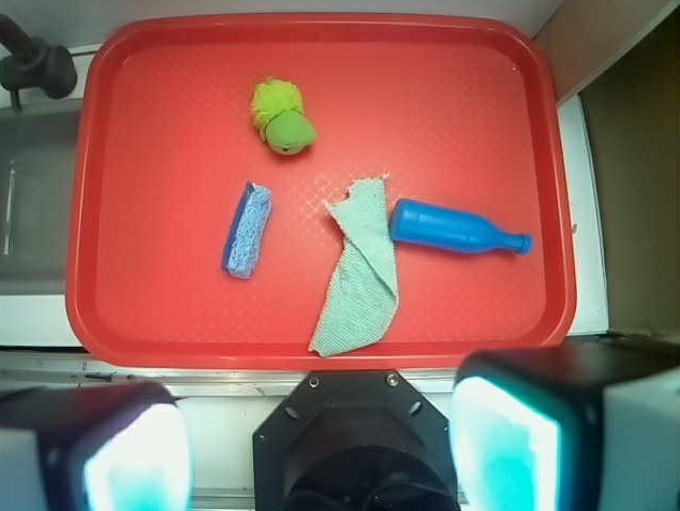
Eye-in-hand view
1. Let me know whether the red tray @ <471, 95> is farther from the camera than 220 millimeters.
yes
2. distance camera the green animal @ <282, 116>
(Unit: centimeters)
~29.7 centimeters
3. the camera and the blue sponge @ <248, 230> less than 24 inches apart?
yes
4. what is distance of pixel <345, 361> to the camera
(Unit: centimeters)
~28.2 centimeters
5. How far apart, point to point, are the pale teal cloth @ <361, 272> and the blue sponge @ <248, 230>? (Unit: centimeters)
~10.0 centimeters
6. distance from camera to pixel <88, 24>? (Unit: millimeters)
~306 millimeters
